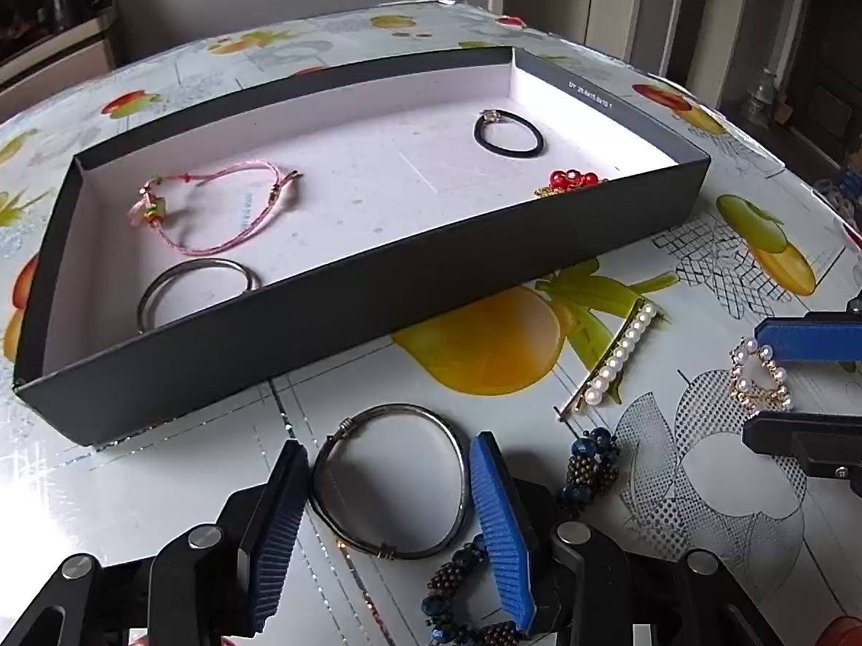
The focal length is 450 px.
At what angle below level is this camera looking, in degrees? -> 50°.
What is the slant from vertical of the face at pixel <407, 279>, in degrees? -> 1°.
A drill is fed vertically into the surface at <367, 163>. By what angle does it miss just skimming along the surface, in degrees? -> 90°.
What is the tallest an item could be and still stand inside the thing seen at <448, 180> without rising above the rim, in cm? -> 3.8 cm.
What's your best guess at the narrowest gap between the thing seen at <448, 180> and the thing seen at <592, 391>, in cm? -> 2.6 cm.
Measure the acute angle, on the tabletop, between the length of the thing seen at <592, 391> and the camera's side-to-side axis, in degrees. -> 48°.
